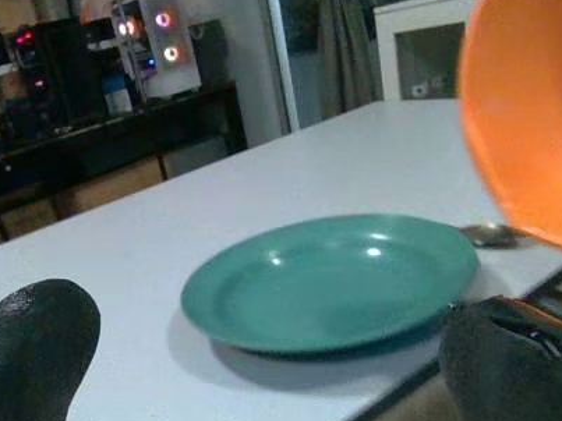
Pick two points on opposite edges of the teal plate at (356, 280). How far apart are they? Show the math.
Real span ≈ 21.2 cm
Endpoints: (183, 309), (478, 261)
Apparent span = √((478 - 183)² + (309 - 261)²) = 299 px
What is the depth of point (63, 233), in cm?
78.6
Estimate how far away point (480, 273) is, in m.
0.42
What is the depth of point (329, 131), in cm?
99.7
